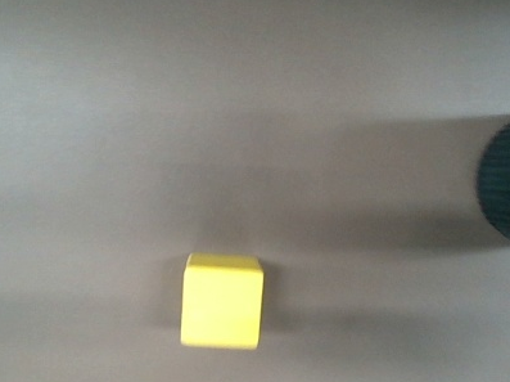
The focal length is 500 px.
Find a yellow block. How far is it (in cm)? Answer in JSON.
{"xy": [224, 283], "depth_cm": 30.8}
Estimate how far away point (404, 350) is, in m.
0.375
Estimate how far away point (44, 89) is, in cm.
34.0
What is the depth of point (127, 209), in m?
0.354
